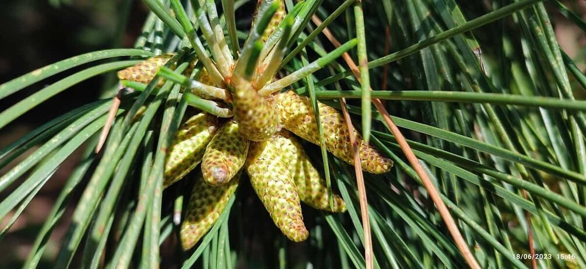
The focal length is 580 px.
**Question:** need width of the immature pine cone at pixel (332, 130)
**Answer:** Around 0.3 inches

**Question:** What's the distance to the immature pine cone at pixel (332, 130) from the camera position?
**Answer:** Around 4.4 inches

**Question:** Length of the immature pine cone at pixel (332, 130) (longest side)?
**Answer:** Around 1.0 inches

